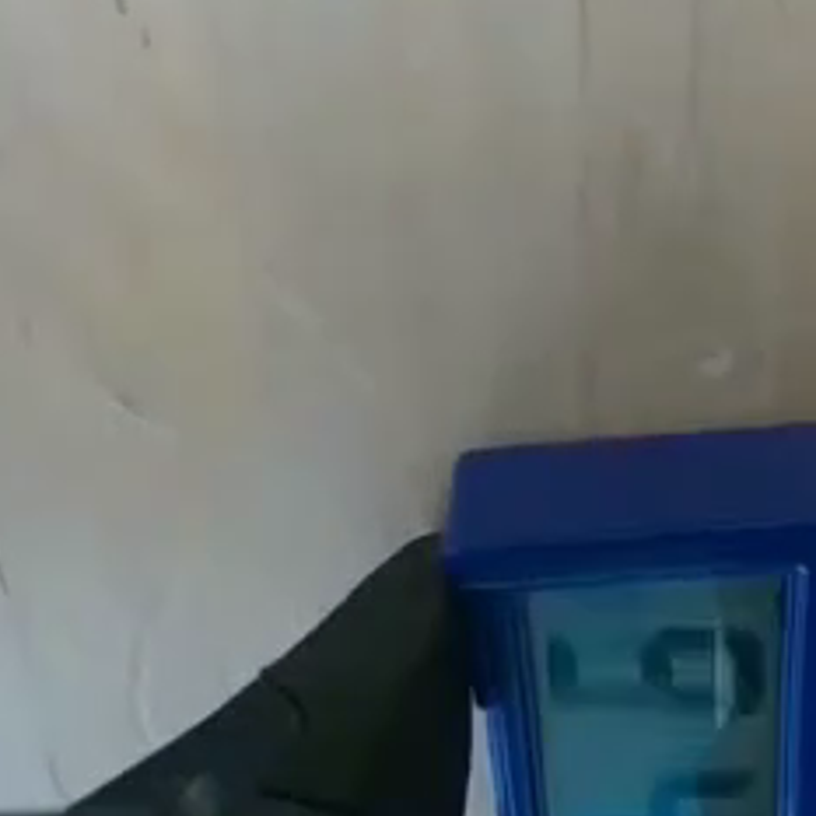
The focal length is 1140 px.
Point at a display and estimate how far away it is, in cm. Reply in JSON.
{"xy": [656, 733], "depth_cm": 9.7}
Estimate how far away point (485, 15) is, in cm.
8.3
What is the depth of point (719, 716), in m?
0.096
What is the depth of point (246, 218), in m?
0.090
